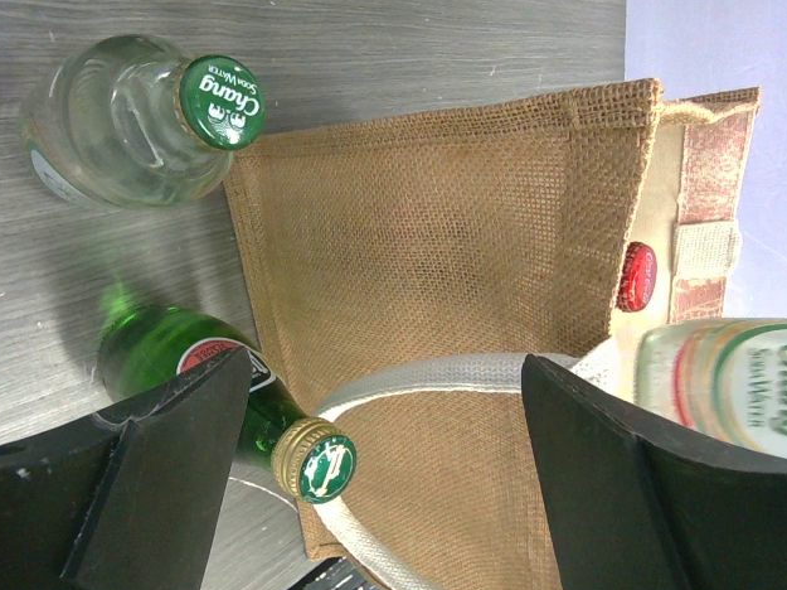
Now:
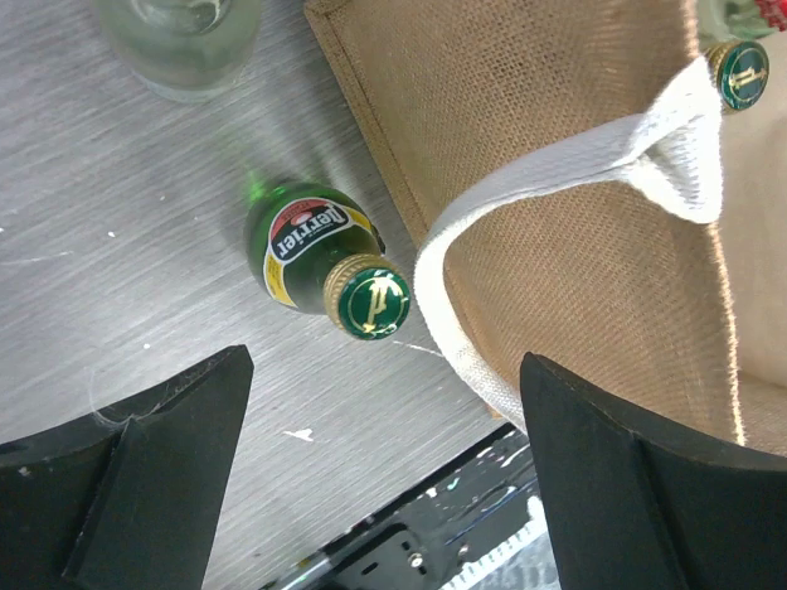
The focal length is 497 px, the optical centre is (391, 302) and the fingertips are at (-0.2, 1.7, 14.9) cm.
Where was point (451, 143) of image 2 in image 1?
[353, 307]
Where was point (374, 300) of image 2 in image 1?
[332, 466]
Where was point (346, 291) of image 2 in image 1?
[310, 456]
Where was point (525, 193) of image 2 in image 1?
[468, 387]
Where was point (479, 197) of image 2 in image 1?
[416, 377]
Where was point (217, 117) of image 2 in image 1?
[97, 222]
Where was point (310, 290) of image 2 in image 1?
[244, 446]
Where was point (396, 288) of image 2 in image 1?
[348, 455]
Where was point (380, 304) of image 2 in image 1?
[336, 470]
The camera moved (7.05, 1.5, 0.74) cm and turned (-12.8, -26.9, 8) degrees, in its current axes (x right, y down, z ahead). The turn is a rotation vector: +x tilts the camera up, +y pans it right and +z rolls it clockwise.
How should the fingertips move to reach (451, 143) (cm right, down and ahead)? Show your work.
Same point in image 1: (353, 307)
Lens distortion: small
With the camera's turn undone = (353, 307) rotated by (12.8, 26.9, -8) degrees = (592, 176)
Shift in x = 592 − 451 = 141 px
Pixels from centre = 592 − 391 = 201 px
Depth = (focal length × move right − pixels from centre × move ahead) ÷ shift = (497 × 7.05 − 201 × 0.74) ÷ 141 = (3503.85 − 148.74) ÷ 141 = 3355.11 ÷ 141 = 23.8 cm
Right of the camera = (x − centre x) × depth ÷ focal length = (451 − 391) × 23.8 ÷ 497 = 2.9 cm
Down from the camera = (y − centre y) × depth ÷ focal length = (143 − 302) × 23.8 ÷ 497 = -7.6 cm
Offset = (right, down, depth) − fingertips = (2.9, -7.6, 23.8) − (-0.2, 1.7, 14.9) = (3.1, -9.3, 8.9) cm
Would closing now pinch that exact spot? no
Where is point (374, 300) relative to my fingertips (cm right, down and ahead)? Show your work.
Same point in image 1: (332, 466)
Lens distortion: small
With the camera's turn undone = (332, 466) rotated by (12.8, 26.9, -8) degrees = (587, 344)
Shift in x = 587 − 374 = 213 px
Pixels from centre = 587 − 391 = 196 px
Depth = (focal length × move right − pixels from centre × move ahead) ÷ shift = (497 × 7.05 − 196 × 0.74) ÷ 213 = (3503.85 − 145.04) ÷ 213 = 3358.81 ÷ 213 = 15.8 cm
Right of the camera = (x − centre x) × depth ÷ focal length = (374 − 391) × 15.8 ÷ 497 = -0.5 cm
Down from the camera = (y − centre y) × depth ÷ focal length = (300 − 302) × 15.8 ÷ 497 = -0.1 cm
Offset = (right, down, depth) − fingertips = (-0.5, -0.1, 15.8) − (-0.2, 1.7, 14.9) = (-0.3, -1.8, 0.9) cm
Would closing now pinch that exact spot? no
